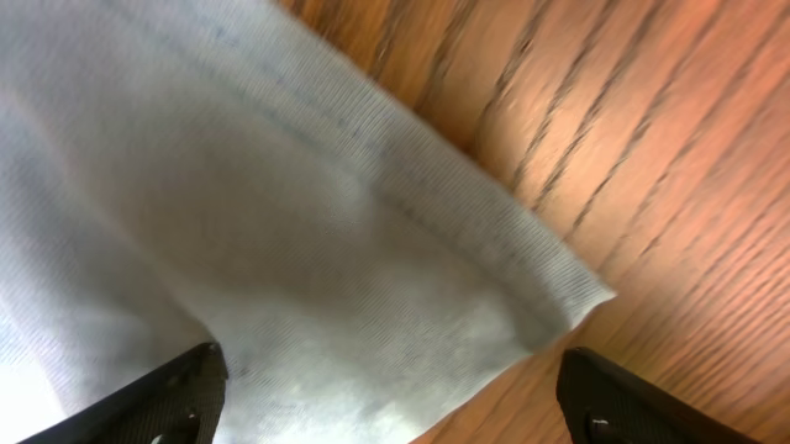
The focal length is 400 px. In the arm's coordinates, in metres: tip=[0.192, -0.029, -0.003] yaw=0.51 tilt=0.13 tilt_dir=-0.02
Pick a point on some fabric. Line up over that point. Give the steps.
Fabric: at (242, 209)
Going straight down, the gripper lands at: (387, 340)
Offset right in the image ≈ -0.030 m
Offset up in the image ≈ 0.039 m
Image right, in the arm's axes = (cos(yaw), sin(yaw)) = (cos(0.51), sin(0.51)) = (0.873, 0.488)
Image up, in the arm's axes = (-sin(yaw), cos(yaw)) = (-0.488, 0.873)
Move = offset right × image right + offset up × image up = -0.030 × (0.873, 0.488) + 0.039 × (-0.488, 0.873) = (-0.045, 0.019) m
Goal = tip + move = (0.192, -0.029) + (-0.045, 0.019) = (0.147, -0.010) m
Distance to move = √((-0.045)² + 0.019²) = 0.049 m
Lined up before the move (within 0.02 m)? 0.049 ≥ 0.02, so no
